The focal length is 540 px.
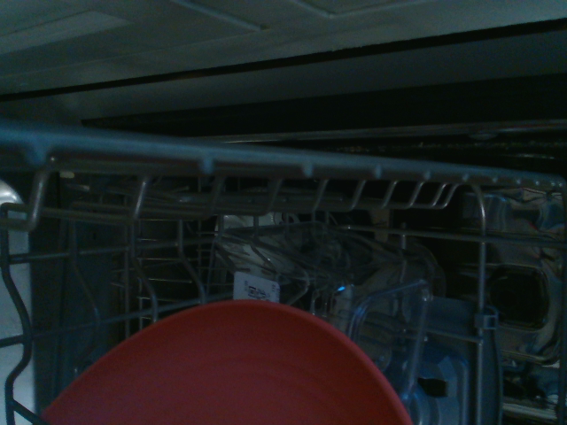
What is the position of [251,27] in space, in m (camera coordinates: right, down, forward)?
(-0.018, -0.098, 0.294)

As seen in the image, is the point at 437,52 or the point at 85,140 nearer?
the point at 85,140

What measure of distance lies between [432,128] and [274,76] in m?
0.129

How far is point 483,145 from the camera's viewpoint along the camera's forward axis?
0.359 m

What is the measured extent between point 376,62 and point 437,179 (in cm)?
20.0

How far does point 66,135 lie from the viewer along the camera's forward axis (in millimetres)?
76

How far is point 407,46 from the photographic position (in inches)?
13.34

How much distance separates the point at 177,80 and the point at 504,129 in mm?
268

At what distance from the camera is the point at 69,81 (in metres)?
0.510

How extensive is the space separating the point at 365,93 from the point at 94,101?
1.002 feet

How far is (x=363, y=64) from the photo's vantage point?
36.8 cm

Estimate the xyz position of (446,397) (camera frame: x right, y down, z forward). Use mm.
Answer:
(116, 137, 389)

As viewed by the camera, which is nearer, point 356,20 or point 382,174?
point 382,174

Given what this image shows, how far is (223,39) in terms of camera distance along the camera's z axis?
32.5 cm

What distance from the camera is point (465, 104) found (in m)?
0.337

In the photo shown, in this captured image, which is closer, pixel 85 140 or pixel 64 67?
pixel 85 140

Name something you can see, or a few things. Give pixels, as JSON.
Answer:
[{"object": "plate", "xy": [230, 371]}]

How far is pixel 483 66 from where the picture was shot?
32.9 cm
